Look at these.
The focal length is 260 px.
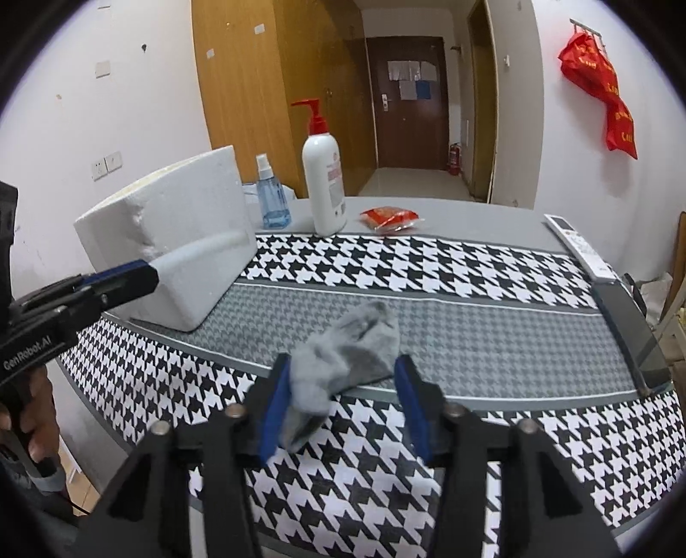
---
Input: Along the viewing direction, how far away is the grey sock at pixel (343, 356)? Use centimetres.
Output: approximately 18.0 centimeters
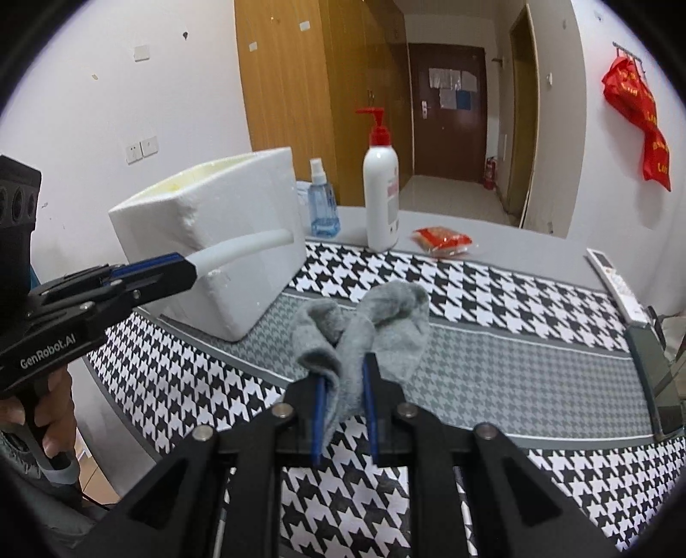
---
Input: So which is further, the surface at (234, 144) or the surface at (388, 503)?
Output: the surface at (234, 144)
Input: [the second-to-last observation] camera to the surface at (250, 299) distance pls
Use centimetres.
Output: approximately 28.3 centimeters
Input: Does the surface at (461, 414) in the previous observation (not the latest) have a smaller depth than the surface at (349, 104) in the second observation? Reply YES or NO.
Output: YES
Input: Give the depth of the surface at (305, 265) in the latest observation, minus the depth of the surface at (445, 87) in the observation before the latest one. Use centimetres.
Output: -213.3 centimeters
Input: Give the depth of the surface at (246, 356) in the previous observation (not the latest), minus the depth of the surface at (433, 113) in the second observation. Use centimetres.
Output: -257.3 centimeters
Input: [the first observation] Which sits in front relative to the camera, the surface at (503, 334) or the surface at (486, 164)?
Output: the surface at (503, 334)
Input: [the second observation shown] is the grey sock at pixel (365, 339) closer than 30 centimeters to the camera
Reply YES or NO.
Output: YES
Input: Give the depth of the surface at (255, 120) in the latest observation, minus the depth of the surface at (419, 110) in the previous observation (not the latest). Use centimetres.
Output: -152.5 centimeters
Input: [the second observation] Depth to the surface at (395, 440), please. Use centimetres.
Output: approximately 7.0 centimeters
